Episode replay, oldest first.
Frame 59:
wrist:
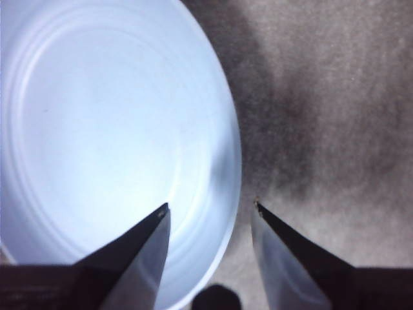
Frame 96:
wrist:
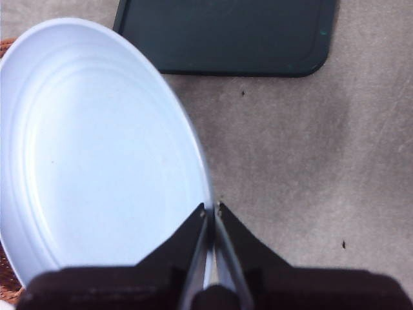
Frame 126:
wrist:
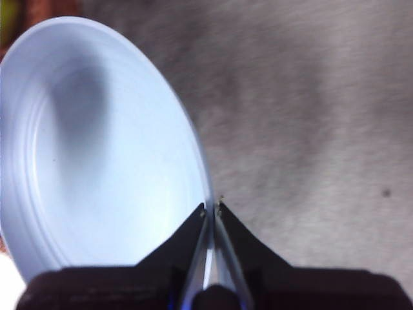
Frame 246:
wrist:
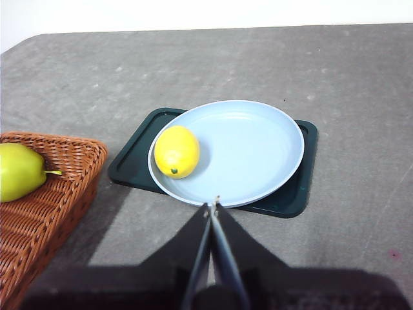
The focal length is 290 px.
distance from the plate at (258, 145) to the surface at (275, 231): 12.3 cm
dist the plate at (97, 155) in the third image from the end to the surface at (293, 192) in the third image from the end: 16.7 cm
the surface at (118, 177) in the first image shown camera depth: 16.5 cm
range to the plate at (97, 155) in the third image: 19.9 cm
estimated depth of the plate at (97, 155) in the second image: 19.6 cm
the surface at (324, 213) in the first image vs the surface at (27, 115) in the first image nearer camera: the surface at (324, 213) in the first image
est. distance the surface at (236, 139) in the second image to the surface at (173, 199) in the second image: 13.8 cm
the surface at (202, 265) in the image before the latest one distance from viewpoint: 10.2 cm
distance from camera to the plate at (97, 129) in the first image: 16.6 cm
